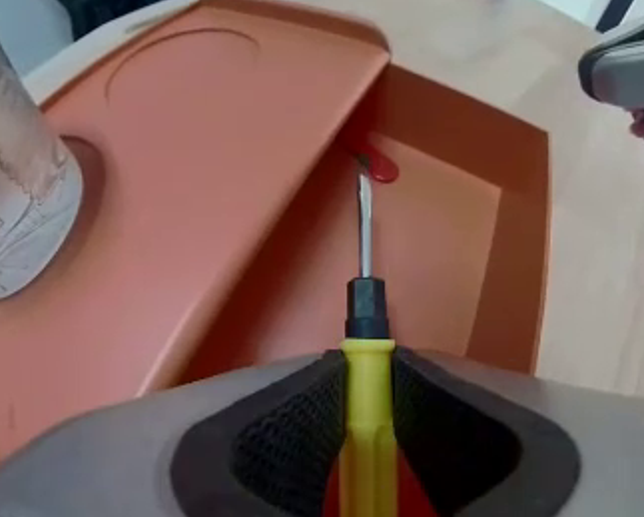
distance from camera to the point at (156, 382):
2.9 inches
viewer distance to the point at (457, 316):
5.7 inches
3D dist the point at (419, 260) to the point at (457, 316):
1.4 inches
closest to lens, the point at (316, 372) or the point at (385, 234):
The point at (316, 372)
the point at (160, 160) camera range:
4.0 inches
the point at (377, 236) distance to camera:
6.4 inches
